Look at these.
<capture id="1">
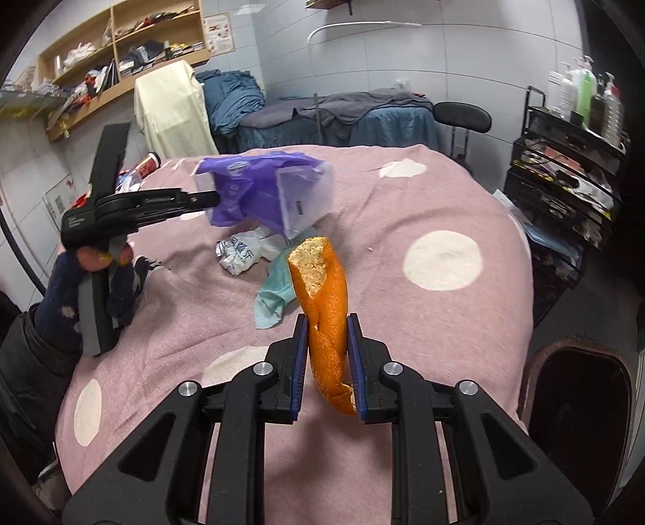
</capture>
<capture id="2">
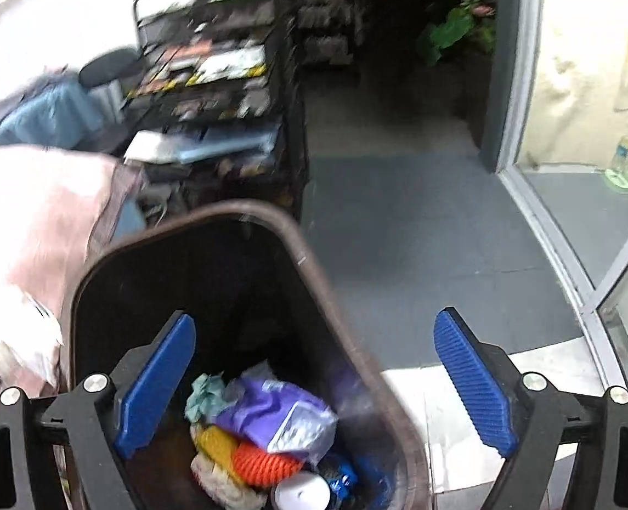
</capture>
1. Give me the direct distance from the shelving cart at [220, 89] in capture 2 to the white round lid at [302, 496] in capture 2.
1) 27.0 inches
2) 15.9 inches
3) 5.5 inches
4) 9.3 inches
1) 27.0 inches
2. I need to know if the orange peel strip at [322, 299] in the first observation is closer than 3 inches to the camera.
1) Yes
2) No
2) No
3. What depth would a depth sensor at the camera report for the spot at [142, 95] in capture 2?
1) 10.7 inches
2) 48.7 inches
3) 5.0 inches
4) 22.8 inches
4) 22.8 inches
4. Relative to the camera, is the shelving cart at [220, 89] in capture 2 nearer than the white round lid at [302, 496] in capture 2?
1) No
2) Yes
1) No
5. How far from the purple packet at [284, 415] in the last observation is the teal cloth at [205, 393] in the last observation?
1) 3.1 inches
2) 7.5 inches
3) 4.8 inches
3) 4.8 inches
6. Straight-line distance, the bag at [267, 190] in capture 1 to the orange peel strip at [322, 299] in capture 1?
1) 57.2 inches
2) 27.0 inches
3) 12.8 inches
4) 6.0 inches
4) 6.0 inches
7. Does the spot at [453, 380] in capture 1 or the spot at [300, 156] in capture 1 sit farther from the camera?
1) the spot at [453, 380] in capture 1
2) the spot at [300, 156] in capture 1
2) the spot at [300, 156] in capture 1
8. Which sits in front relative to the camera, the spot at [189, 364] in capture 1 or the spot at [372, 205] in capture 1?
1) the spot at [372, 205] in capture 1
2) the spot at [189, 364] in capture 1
2) the spot at [189, 364] in capture 1
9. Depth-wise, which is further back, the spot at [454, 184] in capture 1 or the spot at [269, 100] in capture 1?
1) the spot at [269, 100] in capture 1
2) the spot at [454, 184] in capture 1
1) the spot at [269, 100] in capture 1
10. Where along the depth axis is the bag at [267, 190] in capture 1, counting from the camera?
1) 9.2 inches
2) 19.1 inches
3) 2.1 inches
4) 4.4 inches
1) 9.2 inches
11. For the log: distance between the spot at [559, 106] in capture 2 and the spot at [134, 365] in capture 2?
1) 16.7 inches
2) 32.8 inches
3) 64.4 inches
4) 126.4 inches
3) 64.4 inches
